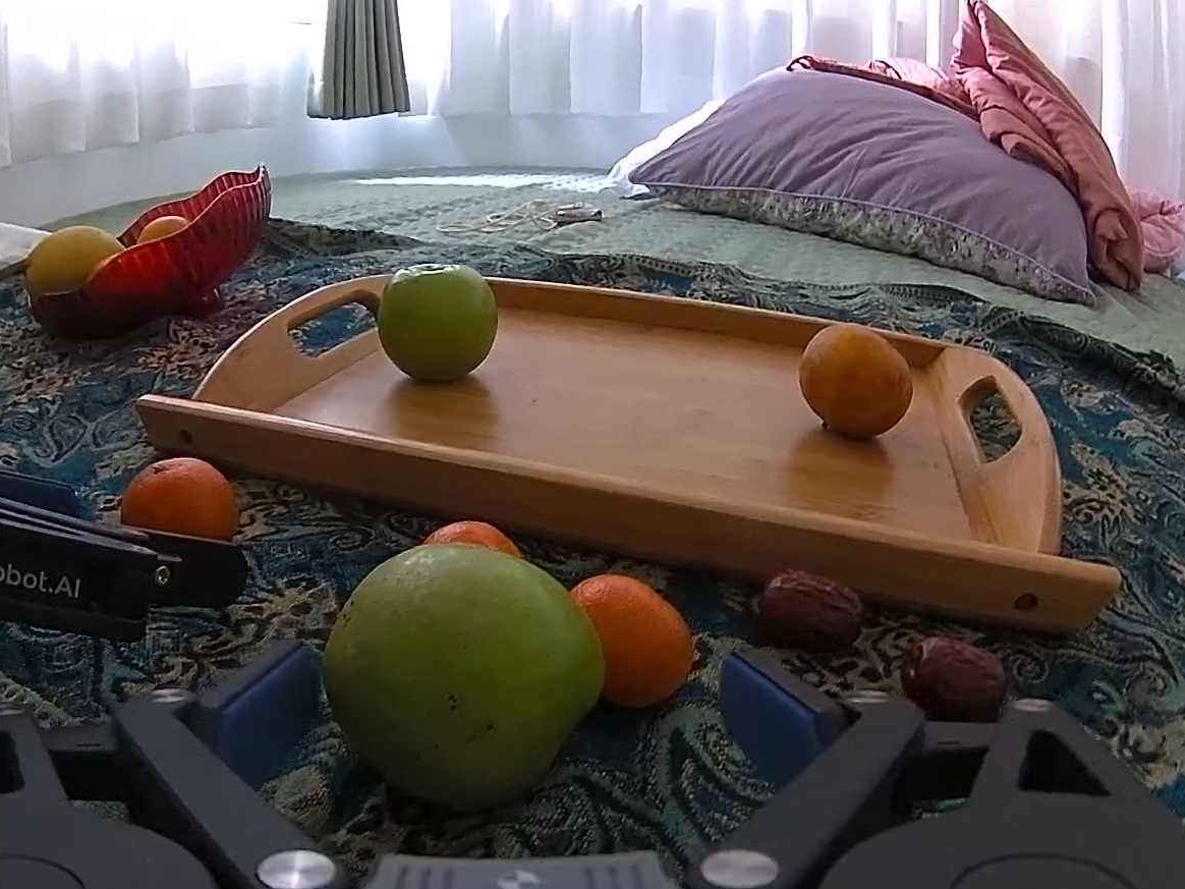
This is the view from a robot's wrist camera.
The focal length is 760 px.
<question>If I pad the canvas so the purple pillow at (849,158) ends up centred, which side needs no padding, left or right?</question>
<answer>left</answer>
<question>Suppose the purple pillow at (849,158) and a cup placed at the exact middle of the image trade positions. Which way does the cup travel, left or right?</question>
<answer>right</answer>
